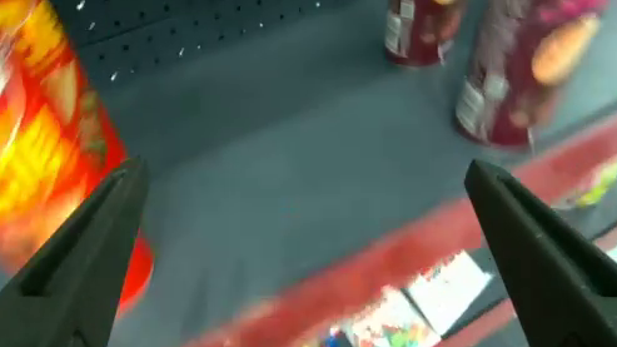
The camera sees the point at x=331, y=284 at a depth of 25.6 cm.
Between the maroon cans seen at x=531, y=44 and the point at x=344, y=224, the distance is 16.0 cm.
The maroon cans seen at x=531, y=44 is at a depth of 26.5 cm.
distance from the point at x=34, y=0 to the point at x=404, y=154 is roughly 26.9 cm
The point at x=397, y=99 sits 37.3 cm from the camera.
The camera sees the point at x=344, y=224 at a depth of 28.1 cm.
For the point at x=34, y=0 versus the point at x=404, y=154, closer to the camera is the point at x=34, y=0.
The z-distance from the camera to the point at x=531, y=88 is 28.3 cm.
